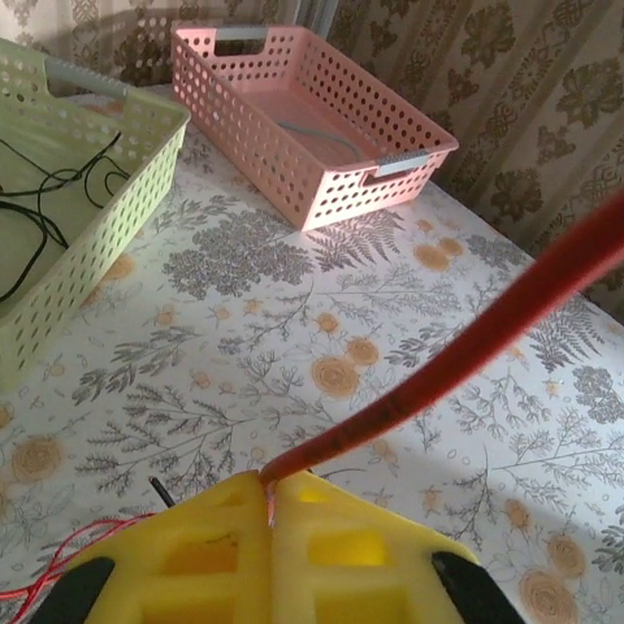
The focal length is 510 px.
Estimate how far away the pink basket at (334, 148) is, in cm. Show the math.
Actual size ≈ 32.4 cm
Opposite edges: (175, 30), (401, 202)
Size in the image = sqrt((401 - 175)^2 + (202 - 30)^2) = 284 px
Depth = focal length * actual size / size in the image = 510 * 32.4 / 284 = 58.2 cm
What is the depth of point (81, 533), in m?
0.283
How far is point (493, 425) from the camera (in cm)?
41.0
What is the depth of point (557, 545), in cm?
35.2
